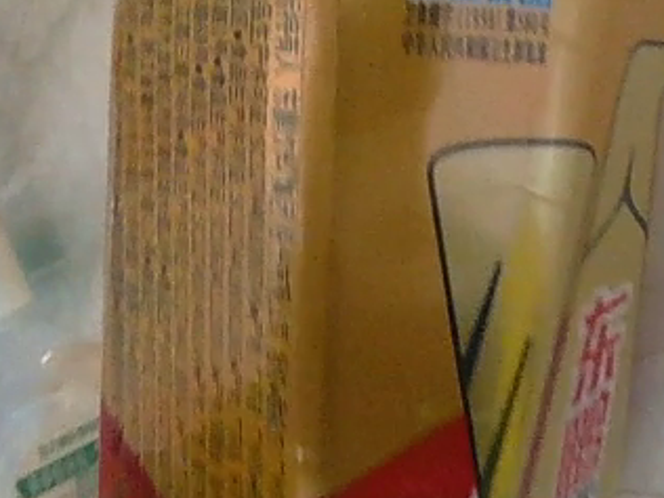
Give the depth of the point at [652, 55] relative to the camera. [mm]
roughly 85 mm
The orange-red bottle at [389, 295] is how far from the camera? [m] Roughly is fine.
roughly 0.08 m
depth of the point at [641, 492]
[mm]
roughly 134 mm
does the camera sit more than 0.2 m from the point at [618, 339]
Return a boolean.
false
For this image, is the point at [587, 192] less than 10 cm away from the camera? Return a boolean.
true
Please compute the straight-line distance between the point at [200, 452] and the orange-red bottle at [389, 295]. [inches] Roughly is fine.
roughly 1 in
